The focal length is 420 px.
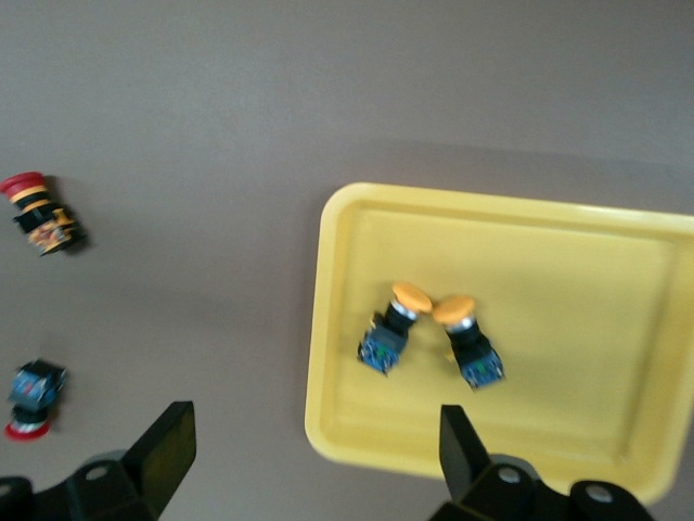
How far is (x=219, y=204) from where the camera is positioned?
399mm

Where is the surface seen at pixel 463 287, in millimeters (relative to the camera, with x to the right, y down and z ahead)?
(105, 23, 386)

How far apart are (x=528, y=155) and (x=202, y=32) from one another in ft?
1.011

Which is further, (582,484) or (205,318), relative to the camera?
(205,318)

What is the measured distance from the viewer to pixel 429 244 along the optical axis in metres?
0.382

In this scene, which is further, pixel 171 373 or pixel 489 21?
pixel 171 373

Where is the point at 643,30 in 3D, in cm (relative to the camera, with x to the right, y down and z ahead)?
(23.4, -18.4, 33.2)

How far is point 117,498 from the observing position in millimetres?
97

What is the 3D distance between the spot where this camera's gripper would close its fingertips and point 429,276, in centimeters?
24.4

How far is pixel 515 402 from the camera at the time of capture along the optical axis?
39.9 centimetres

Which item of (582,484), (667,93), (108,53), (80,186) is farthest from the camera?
(80,186)

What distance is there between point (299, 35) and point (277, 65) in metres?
0.032

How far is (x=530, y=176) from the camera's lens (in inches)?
14.22

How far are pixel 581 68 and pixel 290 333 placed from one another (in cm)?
34.7

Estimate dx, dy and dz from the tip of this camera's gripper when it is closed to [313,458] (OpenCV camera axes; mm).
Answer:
(-27, 145, 272)

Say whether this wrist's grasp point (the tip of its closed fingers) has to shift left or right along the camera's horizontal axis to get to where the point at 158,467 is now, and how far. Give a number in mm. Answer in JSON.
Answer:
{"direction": "left", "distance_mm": 45}

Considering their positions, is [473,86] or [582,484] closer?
[582,484]

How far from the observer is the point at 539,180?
0.361 m

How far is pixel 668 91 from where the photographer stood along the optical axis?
33.7 cm

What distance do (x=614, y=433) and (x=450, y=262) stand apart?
0.743 ft

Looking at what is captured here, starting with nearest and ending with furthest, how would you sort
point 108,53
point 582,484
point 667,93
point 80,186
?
1. point 582,484
2. point 667,93
3. point 108,53
4. point 80,186

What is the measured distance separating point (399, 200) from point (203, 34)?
0.232m

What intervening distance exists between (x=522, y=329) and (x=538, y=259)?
0.217 ft

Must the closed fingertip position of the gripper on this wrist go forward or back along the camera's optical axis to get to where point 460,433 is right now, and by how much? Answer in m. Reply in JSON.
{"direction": "back", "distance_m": 0.039}

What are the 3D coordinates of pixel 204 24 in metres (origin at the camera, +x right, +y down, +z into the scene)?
(-0.130, -0.212, 0.371)

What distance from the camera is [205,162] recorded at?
393 millimetres

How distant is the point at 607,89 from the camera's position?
1.123ft
